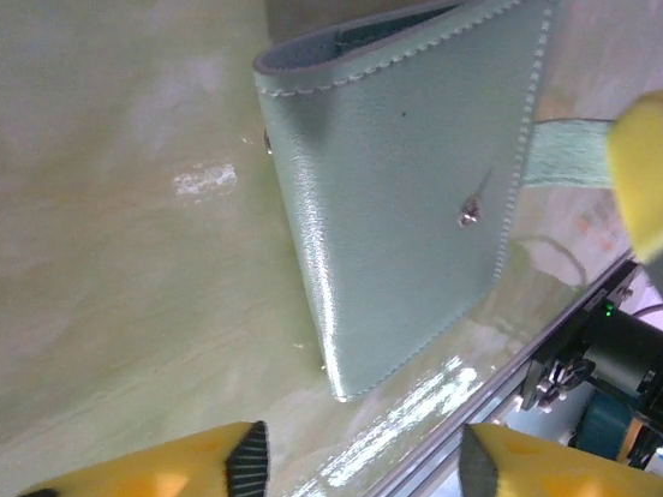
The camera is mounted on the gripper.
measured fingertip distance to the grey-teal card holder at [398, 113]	60 mm
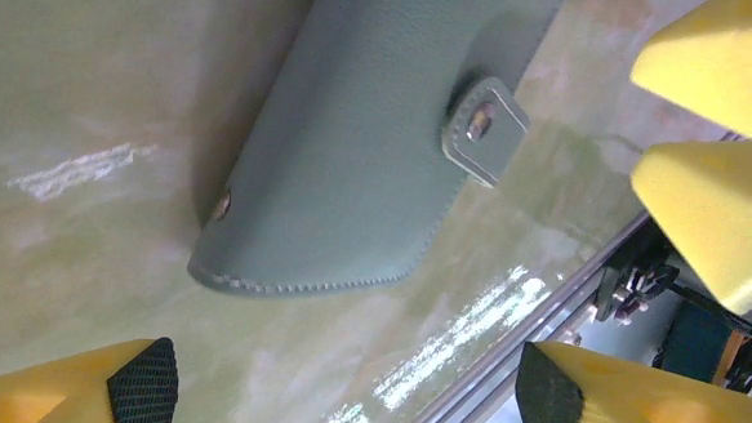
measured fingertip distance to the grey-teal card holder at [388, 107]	45 mm
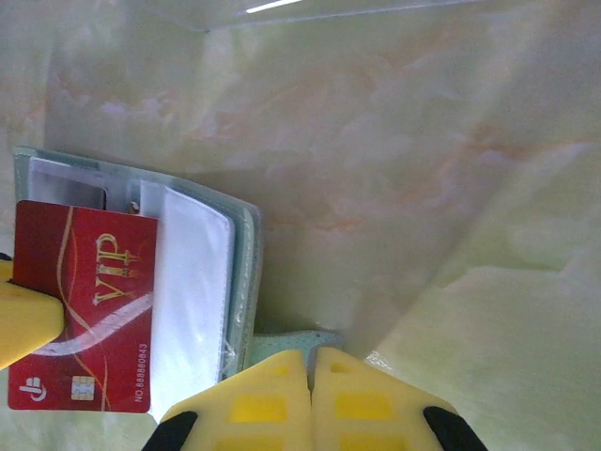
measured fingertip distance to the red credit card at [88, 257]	94 mm
